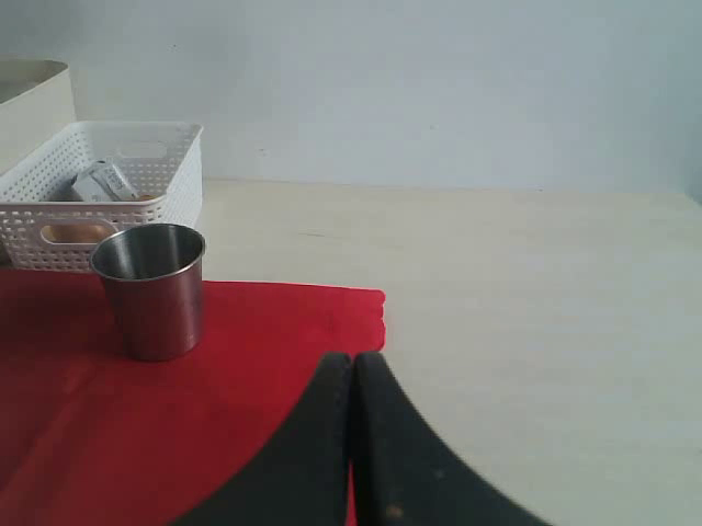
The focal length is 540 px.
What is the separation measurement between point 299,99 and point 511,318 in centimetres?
35.3

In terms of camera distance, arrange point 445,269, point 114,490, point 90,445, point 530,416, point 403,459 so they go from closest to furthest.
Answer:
point 403,459 < point 114,490 < point 90,445 < point 530,416 < point 445,269

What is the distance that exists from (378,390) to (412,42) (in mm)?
563

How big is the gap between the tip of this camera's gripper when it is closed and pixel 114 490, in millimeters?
248

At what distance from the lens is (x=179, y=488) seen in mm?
304

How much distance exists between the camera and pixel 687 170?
2.180 feet

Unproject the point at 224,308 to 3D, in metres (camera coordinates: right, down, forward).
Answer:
(-0.101, 0.054, 0.437)

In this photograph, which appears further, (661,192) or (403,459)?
(661,192)

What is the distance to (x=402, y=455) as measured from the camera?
7.7 cm

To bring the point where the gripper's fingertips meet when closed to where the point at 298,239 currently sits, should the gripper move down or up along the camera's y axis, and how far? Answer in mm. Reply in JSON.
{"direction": "up", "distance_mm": 36}

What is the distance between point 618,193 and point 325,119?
0.381 metres

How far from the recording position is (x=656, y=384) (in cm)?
40.2

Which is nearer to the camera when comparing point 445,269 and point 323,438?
point 323,438

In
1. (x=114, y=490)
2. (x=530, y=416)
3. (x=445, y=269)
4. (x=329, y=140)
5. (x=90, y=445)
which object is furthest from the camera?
(x=329, y=140)

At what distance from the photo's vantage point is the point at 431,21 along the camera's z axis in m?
0.586

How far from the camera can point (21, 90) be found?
0.644m

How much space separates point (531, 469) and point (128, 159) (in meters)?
0.527

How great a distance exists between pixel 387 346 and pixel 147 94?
435 millimetres

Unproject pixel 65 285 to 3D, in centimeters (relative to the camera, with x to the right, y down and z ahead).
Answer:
(-23.7, 3.7, 45.6)

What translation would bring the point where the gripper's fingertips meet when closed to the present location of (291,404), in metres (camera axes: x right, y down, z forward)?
(-0.040, 0.075, 0.239)

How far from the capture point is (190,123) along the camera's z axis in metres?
0.614

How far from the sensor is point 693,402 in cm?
38.6

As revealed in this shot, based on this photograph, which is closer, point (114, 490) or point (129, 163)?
point (114, 490)

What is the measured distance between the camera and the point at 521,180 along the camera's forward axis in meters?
0.684

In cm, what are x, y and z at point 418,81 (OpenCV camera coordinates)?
(7.9, -18.3, 62.2)

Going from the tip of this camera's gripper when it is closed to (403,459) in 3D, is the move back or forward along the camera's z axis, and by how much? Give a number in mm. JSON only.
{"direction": "back", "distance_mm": 44}

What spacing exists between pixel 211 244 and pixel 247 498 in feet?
1.668
